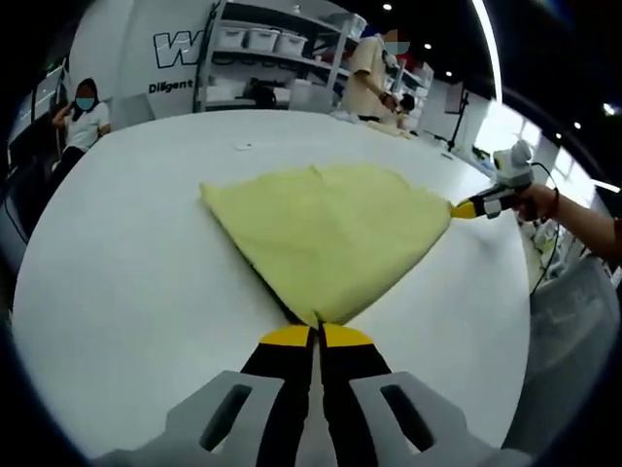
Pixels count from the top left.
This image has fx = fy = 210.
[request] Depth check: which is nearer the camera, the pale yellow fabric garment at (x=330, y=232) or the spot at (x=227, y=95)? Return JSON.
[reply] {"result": "pale yellow fabric garment at (x=330, y=232)"}
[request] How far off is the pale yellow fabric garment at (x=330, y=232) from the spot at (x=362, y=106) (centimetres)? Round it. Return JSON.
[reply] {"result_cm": 147}
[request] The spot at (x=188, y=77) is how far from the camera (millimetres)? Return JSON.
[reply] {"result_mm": 1469}
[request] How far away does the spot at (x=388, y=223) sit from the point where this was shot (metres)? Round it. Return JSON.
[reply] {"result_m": 0.24}
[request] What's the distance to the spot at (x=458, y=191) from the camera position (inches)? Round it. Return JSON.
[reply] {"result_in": 20}
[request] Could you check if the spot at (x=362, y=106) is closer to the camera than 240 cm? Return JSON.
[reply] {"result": true}
